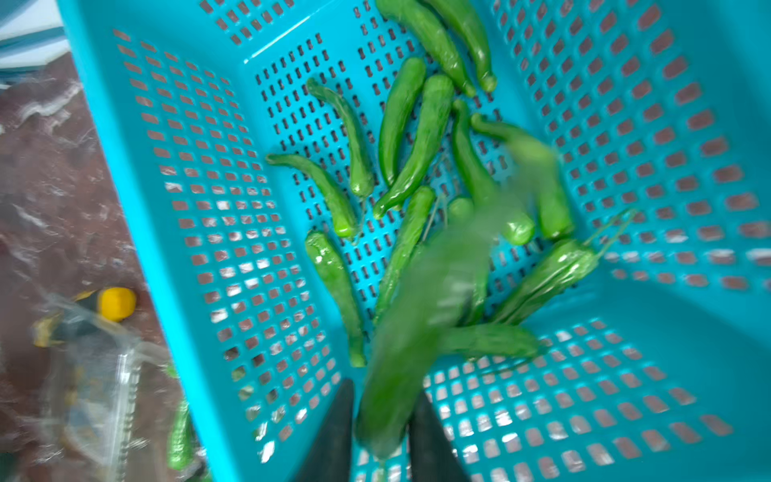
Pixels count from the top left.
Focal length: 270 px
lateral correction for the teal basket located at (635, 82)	right
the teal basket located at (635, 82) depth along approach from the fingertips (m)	0.075
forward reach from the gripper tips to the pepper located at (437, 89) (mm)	147
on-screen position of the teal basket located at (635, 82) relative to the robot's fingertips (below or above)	above
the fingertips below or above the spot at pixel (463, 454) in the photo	above
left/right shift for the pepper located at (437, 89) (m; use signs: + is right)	0.039
